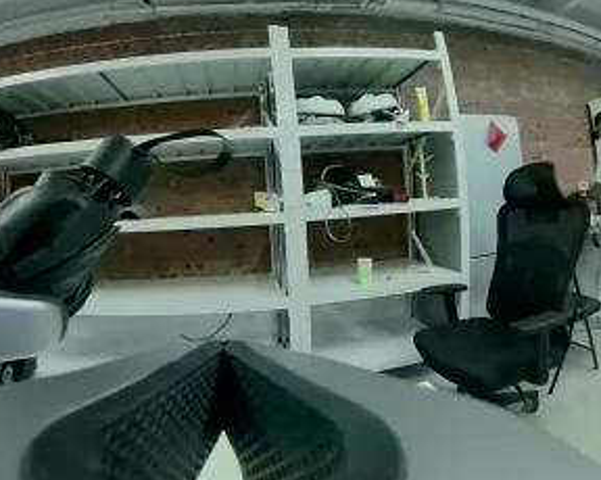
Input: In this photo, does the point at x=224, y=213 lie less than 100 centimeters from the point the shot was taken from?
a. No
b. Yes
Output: a
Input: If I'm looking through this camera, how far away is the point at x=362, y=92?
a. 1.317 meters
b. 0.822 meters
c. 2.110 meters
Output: c
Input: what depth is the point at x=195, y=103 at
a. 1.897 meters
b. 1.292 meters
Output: a
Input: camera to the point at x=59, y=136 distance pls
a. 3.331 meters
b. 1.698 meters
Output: b
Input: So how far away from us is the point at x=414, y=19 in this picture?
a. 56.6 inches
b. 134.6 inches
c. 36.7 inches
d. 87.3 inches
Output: d
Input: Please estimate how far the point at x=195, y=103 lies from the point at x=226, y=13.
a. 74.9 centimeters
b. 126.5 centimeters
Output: a
